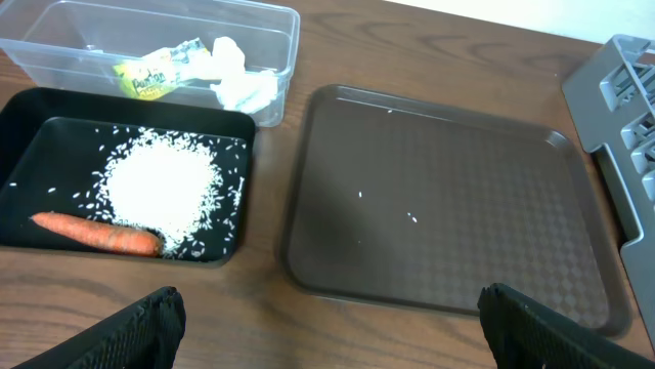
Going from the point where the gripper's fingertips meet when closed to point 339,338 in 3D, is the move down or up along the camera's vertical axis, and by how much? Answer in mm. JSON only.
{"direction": "down", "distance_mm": 119}

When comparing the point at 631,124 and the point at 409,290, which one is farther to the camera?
the point at 631,124

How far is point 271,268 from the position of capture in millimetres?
358

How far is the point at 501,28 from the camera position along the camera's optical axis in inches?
25.28

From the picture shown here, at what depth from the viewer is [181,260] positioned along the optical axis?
13.76 inches

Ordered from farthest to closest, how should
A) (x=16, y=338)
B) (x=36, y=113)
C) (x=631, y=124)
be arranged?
(x=631, y=124) → (x=36, y=113) → (x=16, y=338)

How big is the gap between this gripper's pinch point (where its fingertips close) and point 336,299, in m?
0.266

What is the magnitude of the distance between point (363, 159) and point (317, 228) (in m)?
0.117

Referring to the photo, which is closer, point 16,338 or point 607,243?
point 16,338

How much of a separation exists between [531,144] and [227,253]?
45.8 cm

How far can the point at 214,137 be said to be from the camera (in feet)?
1.414

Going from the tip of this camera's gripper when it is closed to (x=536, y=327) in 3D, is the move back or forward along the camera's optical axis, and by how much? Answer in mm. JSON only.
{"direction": "back", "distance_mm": 24}

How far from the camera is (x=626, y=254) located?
41.5cm

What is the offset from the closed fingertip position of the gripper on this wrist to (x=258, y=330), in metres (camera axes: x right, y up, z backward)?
(-0.070, -0.109, -0.231)

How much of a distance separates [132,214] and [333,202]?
0.742 ft

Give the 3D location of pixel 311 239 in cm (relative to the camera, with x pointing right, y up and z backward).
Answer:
(-2.2, -6.1, -37.7)

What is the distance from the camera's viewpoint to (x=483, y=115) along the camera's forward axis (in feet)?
1.661

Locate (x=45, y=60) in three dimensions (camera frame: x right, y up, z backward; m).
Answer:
(-0.315, 0.137, -0.363)

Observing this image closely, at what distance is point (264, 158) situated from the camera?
42.5 centimetres

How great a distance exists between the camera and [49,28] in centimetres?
41.3

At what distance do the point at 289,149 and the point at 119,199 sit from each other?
0.674ft

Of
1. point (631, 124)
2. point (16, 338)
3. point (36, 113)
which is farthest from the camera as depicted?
point (631, 124)

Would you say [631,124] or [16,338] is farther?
[631,124]

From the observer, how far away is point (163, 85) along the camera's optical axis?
39.2cm

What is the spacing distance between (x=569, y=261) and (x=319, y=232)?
31.1 centimetres

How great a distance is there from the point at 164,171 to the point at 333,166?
8.09 inches

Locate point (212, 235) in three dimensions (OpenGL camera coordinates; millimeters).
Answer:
(-131, -55, -368)
